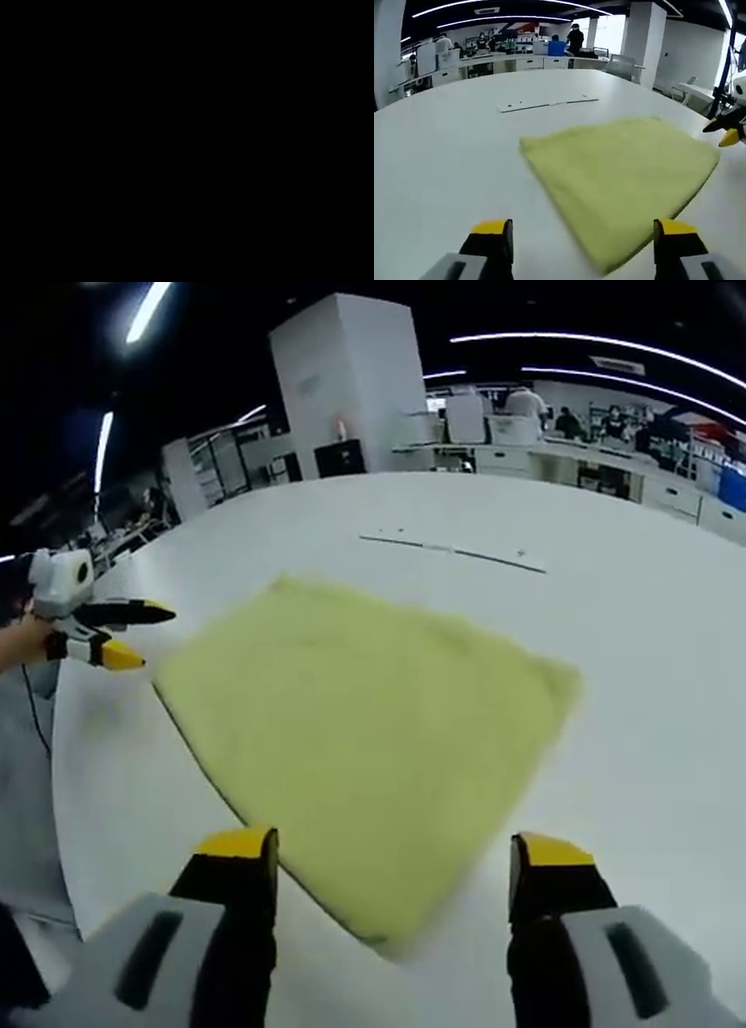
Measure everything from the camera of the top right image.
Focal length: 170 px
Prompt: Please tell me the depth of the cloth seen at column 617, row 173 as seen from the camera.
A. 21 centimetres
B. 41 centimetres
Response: A

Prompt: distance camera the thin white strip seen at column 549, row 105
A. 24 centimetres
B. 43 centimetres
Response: B

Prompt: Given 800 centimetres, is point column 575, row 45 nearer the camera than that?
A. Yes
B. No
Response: A

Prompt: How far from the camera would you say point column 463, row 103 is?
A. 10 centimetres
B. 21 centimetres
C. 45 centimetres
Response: C

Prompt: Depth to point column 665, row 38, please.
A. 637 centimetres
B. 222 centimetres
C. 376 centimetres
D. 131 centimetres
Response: C

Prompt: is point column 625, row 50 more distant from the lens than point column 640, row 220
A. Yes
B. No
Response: A

